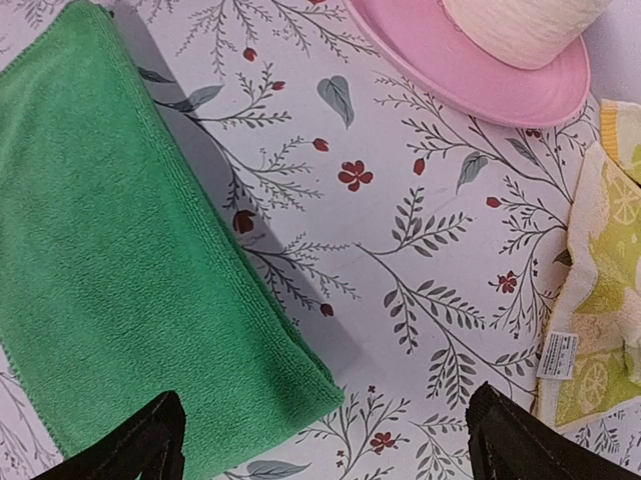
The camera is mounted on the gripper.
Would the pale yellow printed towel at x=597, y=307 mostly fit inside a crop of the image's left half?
No
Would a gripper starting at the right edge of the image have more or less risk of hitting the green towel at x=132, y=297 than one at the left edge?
Less
